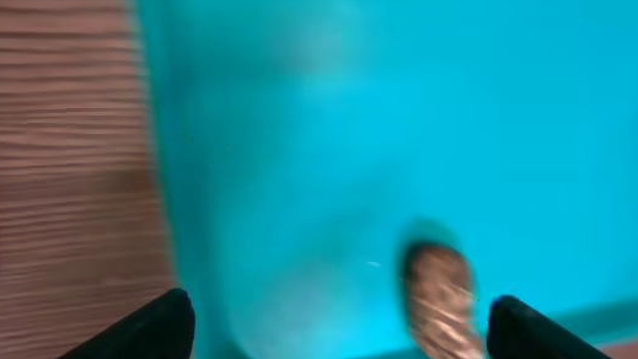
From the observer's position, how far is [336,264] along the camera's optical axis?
19.9 cm

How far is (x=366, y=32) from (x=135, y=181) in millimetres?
123

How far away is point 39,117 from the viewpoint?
0.558 feet

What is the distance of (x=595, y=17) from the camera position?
0.197m

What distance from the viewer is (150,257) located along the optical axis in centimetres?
18.7

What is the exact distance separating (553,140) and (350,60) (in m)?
0.119

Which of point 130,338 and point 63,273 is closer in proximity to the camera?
point 130,338

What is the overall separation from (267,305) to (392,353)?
7.3 cm

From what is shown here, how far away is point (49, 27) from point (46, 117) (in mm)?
36

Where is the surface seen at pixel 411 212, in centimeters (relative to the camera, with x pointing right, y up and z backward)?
(4.7, -1.6, -20.0)

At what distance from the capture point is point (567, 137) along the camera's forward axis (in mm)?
207

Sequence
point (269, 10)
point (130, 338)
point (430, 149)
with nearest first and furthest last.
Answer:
point (130, 338), point (269, 10), point (430, 149)

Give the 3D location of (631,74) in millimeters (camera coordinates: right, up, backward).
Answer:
(172, 58, -206)

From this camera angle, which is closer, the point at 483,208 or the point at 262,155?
the point at 262,155

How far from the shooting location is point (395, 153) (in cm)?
19.3

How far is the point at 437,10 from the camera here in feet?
0.603

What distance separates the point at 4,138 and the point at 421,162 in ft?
0.596

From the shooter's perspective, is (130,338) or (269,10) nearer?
(130,338)

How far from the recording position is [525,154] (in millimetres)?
204

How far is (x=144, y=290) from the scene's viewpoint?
0.190 meters

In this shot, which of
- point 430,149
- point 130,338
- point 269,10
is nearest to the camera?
point 130,338

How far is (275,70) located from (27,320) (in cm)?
15.5

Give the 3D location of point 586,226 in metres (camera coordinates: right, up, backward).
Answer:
(0.154, -0.027, -0.219)
